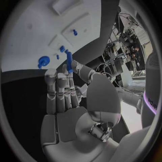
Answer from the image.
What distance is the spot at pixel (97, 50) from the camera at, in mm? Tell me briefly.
From the viewpoint of this photo, the spot at pixel (97, 50) is 381 mm away.
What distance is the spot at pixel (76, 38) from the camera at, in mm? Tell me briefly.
From the viewpoint of this photo, the spot at pixel (76, 38) is 175 mm away.
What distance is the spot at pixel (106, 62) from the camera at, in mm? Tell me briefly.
From the viewpoint of this photo, the spot at pixel (106, 62) is 1045 mm away.
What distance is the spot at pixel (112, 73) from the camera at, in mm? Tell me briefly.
From the viewpoint of this photo, the spot at pixel (112, 73) is 1033 mm away.
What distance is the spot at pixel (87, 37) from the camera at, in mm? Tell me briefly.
From the viewpoint of this photo, the spot at pixel (87, 37) is 193 mm away.
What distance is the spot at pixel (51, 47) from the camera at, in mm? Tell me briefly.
From the viewpoint of this photo, the spot at pixel (51, 47) is 150 mm away.
